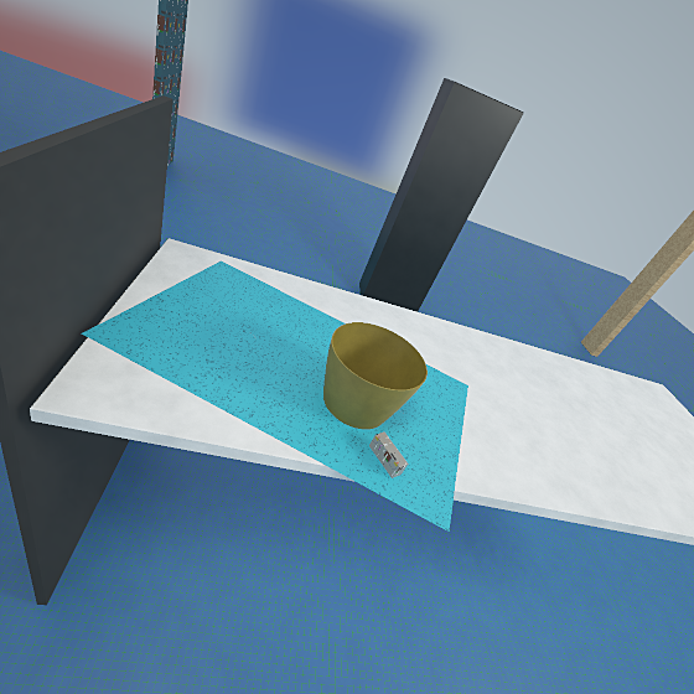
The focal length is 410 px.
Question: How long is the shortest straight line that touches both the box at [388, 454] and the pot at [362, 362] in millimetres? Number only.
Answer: 23

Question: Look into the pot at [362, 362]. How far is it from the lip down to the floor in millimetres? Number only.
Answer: 124

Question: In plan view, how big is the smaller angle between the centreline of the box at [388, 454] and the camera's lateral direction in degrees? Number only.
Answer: 57

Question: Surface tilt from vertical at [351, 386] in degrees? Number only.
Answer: 8

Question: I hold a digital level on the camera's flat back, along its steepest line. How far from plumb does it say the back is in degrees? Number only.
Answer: 34

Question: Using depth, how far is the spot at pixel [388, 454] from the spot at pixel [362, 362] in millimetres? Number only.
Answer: 216

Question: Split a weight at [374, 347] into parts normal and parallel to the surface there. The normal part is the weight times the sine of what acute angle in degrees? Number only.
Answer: 10

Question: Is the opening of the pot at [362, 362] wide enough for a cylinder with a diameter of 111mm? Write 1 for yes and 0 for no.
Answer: 1

